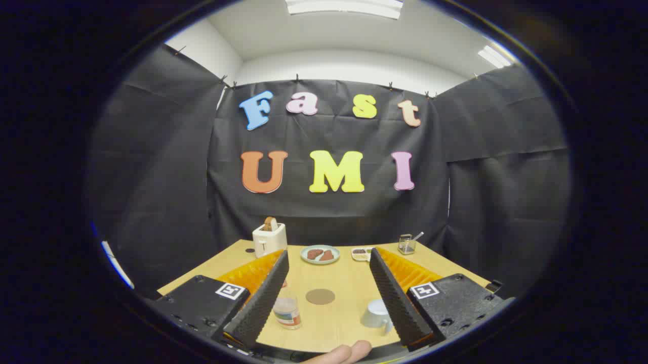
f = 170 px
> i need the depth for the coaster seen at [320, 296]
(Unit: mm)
431
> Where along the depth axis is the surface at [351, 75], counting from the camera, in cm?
111.7
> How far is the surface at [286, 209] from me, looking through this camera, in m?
1.001
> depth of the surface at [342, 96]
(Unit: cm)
108.2
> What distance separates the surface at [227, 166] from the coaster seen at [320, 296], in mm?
1056
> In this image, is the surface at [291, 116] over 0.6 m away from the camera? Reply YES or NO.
YES
